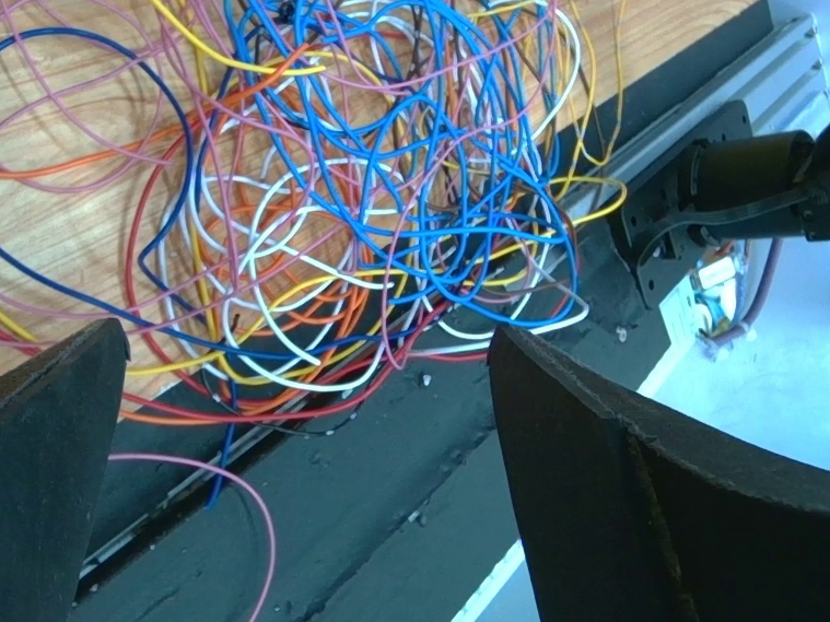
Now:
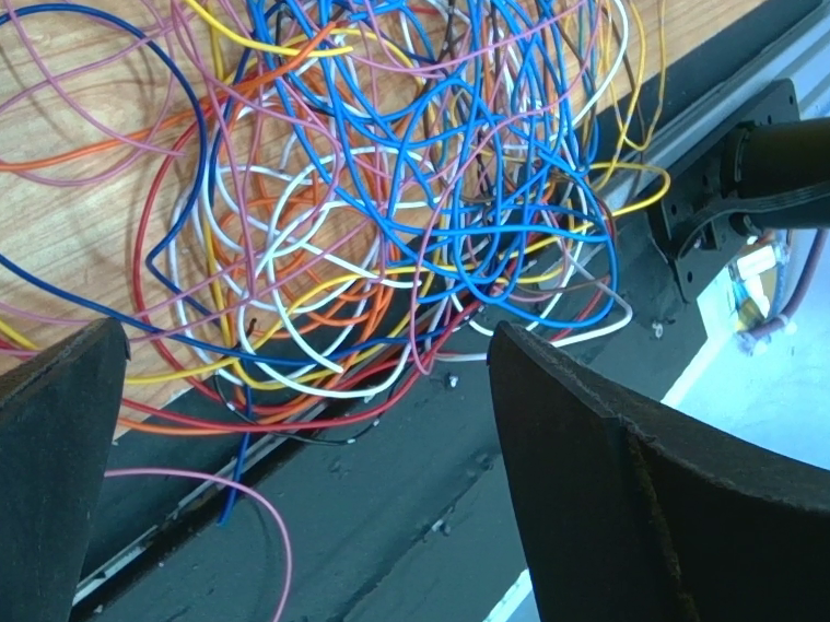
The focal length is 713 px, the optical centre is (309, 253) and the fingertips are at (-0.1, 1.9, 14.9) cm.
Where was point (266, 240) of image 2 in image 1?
[247, 242]
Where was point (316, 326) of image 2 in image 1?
[296, 324]
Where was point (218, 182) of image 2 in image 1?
[203, 189]
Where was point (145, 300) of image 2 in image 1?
[137, 297]
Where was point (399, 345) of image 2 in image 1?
[375, 343]
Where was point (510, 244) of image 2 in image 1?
[476, 250]
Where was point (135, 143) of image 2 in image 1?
[128, 153]
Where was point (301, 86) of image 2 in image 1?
[279, 103]
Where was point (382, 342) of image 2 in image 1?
[361, 340]
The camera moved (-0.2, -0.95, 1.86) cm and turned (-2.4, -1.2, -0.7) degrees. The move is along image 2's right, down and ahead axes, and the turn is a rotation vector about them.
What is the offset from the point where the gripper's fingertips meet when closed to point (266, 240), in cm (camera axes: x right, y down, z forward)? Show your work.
In image 1: (247, 242)
Lens distortion: small
Without the rotation = (247, 242) rotated by (2.4, 1.2, 0.7) degrees = (262, 211)
Shift in y = 211 - 240 = -29 px
Pixels from centre = 211 - 253 = -42 px
Depth = (focal length * move down - pixels from centre * move ahead) / shift = (713 * (-0.95) - (-42) * 1.86) / (-29) = (-677.35 - (-78.12)) / (-29) = -599.23 / (-29) = 20.7 cm
Right of the camera = (x - centre x) * depth / focal length = (266 - 309) * 20.7 / 713 = -1.2 cm
Down from the camera = (y - centre y) * depth / focal length = (240 - 253) * 20.7 / 713 = -0.4 cm
Offset = (right, down, depth) - fingertips = (-1.2, -0.4, 20.7) - (-0.1, 1.9, 14.9) = (-1.1, -2.3, 5.8) cm
If I closed now, would that point be between the fingertips? no
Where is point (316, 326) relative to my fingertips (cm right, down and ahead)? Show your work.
In image 1: (296, 324)
Lens distortion: small
Without the rotation = (296, 324) rotated by (2.4, 1.2, 0.7) degrees = (310, 294)
Shift in y = 294 - 326 = -32 px
Pixels from centre = 294 - 253 = 41 px
Depth = (focal length * move down - pixels from centre * move ahead) / shift = (713 * (-0.95) - 41 * 1.86) / (-32) = (-677.35 - 76.26) / (-32) = -753.61 / (-32) = 23.6 cm
Right of the camera = (x - centre x) * depth / focal length = (316 - 309) * 23.6 / 713 = 0.2 cm
Down from the camera = (y - centre y) * depth / focal length = (326 - 253) * 23.6 / 713 = 2.4 cm
Offset = (right, down, depth) - fingertips = (0.2, 2.4, 23.6) - (-0.1, 1.9, 14.9) = (0.3, 0.5, 8.7) cm
If I closed now, would that point be between the fingertips? no
